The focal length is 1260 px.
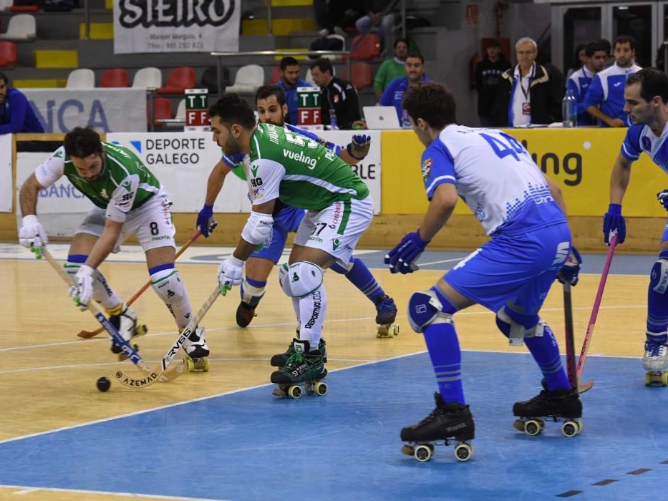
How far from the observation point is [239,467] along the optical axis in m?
6.28

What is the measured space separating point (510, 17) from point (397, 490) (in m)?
17.9

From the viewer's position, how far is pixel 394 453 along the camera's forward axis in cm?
655

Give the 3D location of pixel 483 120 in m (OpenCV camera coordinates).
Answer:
(2.28, -1.98, 19.26)

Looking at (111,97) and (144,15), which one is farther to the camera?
(144,15)

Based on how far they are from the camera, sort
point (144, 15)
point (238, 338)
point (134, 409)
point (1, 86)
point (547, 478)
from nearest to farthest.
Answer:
point (547, 478)
point (134, 409)
point (238, 338)
point (1, 86)
point (144, 15)

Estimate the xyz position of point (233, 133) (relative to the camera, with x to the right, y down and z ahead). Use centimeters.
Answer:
(-65, -76, 821)

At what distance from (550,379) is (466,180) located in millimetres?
1260

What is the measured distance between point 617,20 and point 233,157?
1191cm

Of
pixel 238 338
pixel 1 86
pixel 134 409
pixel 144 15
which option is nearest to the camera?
pixel 134 409

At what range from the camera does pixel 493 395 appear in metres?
7.99

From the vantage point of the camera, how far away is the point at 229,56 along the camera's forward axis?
2106 centimetres

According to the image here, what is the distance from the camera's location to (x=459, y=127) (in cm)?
659

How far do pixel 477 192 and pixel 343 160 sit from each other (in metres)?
2.94

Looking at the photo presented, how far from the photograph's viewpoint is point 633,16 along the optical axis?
20447 mm

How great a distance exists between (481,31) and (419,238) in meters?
16.3

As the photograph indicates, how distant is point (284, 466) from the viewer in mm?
6294

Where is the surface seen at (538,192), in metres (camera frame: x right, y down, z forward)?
(1.05, -0.30, 6.51)

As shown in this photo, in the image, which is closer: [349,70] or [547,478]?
[547,478]

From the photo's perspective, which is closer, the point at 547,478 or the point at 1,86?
the point at 547,478

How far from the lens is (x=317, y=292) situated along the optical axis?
26.8 feet

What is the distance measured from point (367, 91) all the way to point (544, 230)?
15.2 metres

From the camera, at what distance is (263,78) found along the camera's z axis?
2160 cm
